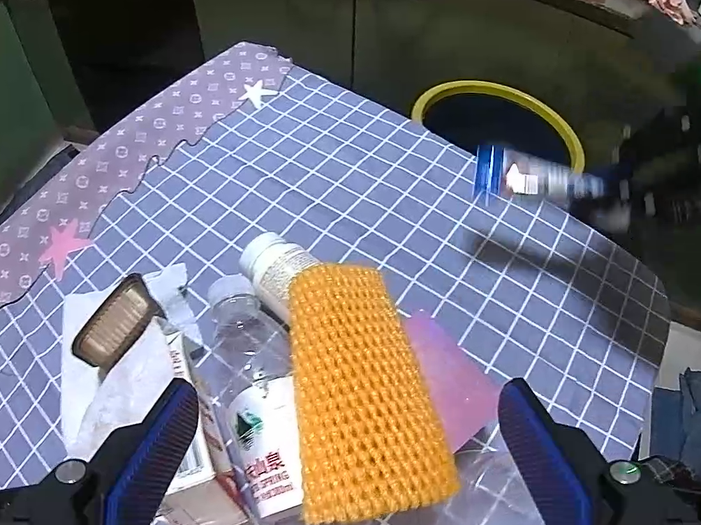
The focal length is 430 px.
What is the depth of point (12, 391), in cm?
26.1
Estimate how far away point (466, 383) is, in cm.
20.2
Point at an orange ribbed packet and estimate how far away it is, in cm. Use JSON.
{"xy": [376, 453], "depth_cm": 16.9}
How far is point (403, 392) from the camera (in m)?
0.190
